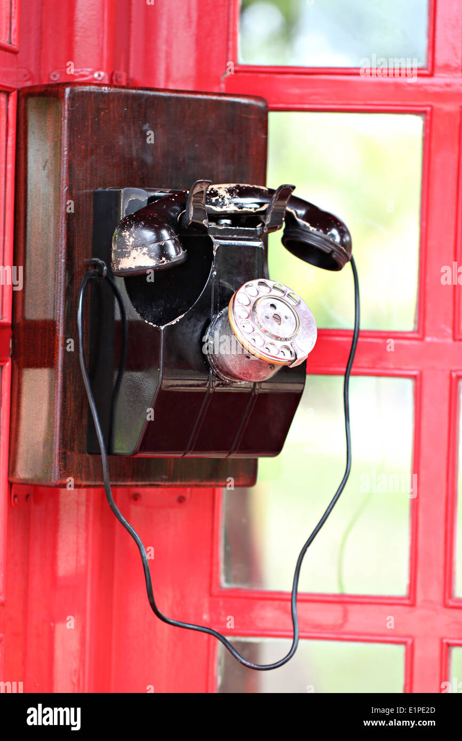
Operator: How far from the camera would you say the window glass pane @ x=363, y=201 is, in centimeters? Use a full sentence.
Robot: The distance from the camera to the window glass pane @ x=363, y=201 is 106.9 cm.
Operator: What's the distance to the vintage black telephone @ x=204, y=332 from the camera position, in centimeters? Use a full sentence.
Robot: In camera coordinates, the vintage black telephone @ x=204, y=332 has a depth of 88.8 cm.
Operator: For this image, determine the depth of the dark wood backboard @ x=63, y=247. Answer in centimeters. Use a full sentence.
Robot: Seen from the camera, the dark wood backboard @ x=63, y=247 lies at a depth of 94.4 cm.
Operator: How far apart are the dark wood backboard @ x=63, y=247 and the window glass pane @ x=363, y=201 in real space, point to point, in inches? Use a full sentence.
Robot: The 3D distance between the dark wood backboard @ x=63, y=247 and the window glass pane @ x=363, y=201 comes to 12.1 in.
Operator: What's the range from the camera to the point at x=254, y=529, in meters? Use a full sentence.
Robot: In this image, the depth of the point at x=254, y=529 is roughly 1.076 m.
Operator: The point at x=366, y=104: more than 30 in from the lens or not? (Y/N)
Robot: Y
